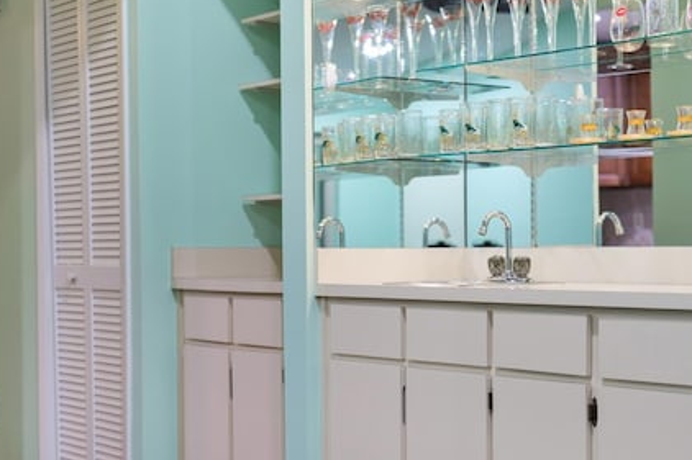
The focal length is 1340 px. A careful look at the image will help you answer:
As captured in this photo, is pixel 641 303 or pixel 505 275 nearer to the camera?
pixel 641 303

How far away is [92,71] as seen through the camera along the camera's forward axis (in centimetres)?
483

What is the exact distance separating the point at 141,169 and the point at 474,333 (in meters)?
1.57

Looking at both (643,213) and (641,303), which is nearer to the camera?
(641,303)

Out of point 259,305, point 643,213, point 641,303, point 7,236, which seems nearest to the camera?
point 641,303

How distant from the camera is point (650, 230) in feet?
11.8

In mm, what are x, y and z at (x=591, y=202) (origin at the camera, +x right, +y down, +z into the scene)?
(689, -78, 3765)

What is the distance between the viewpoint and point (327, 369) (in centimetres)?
395

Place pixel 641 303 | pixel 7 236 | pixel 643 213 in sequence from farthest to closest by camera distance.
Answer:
1. pixel 7 236
2. pixel 643 213
3. pixel 641 303

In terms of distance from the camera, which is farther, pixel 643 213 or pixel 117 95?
pixel 117 95

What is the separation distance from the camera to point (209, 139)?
15.5 feet

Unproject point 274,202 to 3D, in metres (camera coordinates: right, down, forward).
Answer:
(-0.26, -0.10, 4.89)

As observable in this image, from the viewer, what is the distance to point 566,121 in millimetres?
3637

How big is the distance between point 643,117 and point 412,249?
0.97m

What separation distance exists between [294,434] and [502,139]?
1073 mm

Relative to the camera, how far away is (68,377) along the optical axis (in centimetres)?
502

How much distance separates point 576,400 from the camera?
10.5ft

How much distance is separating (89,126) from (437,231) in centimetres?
141

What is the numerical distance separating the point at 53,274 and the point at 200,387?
0.91 metres

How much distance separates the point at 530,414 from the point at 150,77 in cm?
196

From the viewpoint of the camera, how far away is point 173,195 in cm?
464

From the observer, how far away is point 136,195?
4.57 metres

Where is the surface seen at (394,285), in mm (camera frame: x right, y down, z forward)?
(134, 154, 3714)
